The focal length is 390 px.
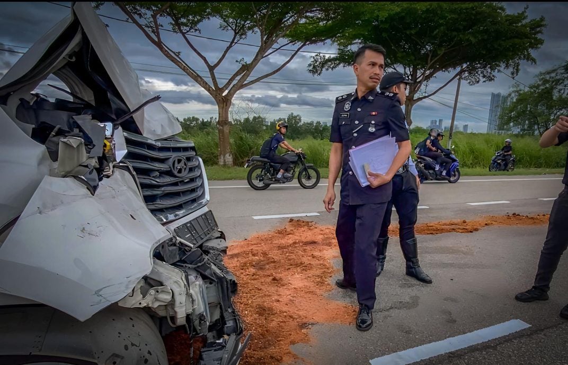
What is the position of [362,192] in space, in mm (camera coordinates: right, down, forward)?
(582, 76, 2873)

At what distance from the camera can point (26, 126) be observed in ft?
5.38

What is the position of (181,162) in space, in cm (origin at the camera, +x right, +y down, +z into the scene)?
(-65, -13, 245)

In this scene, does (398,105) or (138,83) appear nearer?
(138,83)

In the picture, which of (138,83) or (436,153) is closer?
(138,83)

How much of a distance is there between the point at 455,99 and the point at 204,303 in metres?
23.3

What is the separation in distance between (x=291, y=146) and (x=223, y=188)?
1.96m

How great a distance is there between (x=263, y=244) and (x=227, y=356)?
9.80 feet

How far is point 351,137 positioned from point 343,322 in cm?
140

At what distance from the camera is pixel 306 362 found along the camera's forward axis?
2.39 m

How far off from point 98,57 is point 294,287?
7.88ft

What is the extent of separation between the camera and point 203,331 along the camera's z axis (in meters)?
1.74

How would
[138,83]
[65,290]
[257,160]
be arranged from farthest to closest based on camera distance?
[257,160] > [138,83] > [65,290]

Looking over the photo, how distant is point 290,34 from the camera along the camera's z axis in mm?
13156

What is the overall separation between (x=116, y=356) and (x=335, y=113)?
2.27 m

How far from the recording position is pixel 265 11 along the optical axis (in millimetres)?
11609

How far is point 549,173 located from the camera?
639 inches

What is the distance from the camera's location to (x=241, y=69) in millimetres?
12602

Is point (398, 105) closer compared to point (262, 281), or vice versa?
point (398, 105)

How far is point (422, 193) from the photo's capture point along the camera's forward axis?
950cm

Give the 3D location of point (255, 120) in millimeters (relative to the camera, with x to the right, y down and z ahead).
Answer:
(-1044, -2273, 14305)

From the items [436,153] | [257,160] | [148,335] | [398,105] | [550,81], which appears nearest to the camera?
[148,335]

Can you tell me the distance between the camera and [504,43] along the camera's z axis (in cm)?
1398
